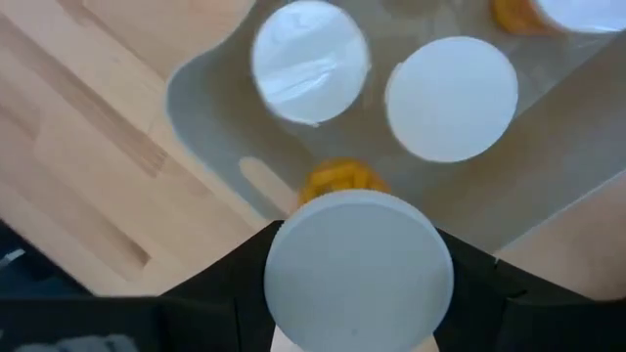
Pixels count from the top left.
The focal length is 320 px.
**Does the round white cap at pixel x=451, y=94 fail to be farther from the lens than the larger white cap at pixel x=359, y=277?**
no

**Moving at the same steady speed straight from the camera, which could the gripper reach last, the larger white cap at pixel x=359, y=277 or the round white cap at pixel x=451, y=94?**
the round white cap

